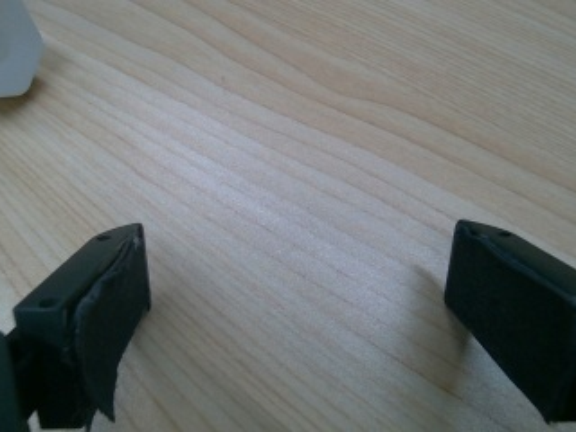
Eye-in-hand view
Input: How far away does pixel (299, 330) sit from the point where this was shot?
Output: 10.1cm
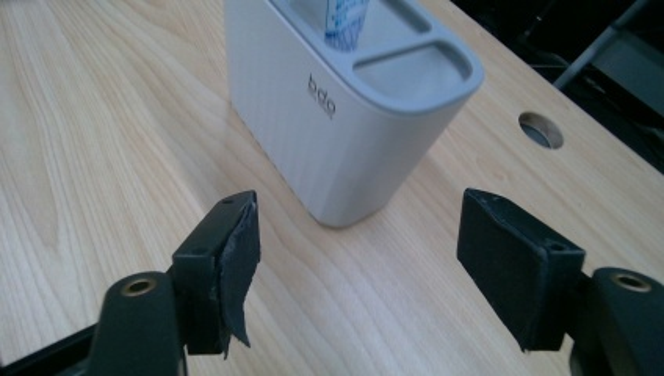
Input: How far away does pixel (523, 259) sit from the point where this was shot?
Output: 7.2cm
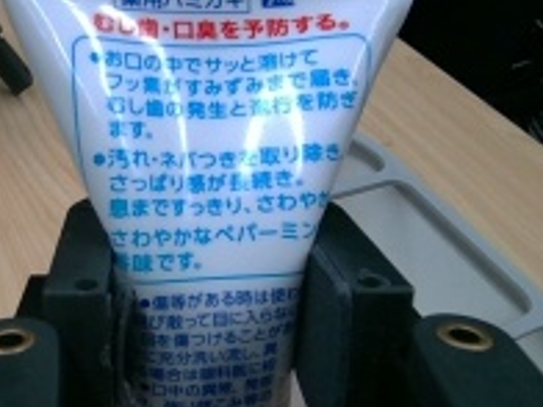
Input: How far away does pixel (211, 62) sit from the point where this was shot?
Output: 7.7cm
